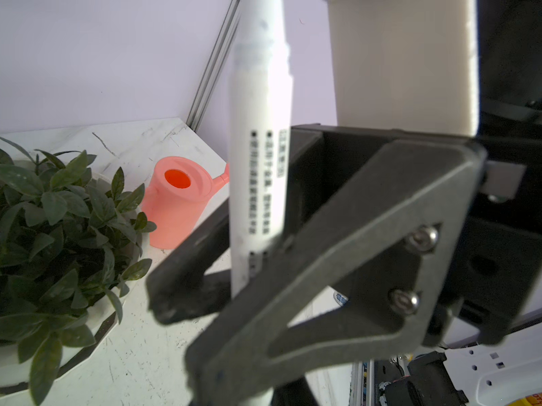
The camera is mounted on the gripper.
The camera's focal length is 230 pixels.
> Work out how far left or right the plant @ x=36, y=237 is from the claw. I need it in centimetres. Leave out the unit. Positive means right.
-13.2
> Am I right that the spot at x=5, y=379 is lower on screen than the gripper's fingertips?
yes
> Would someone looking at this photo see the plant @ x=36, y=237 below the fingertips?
no
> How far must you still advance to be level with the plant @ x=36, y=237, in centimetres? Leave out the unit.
5.5
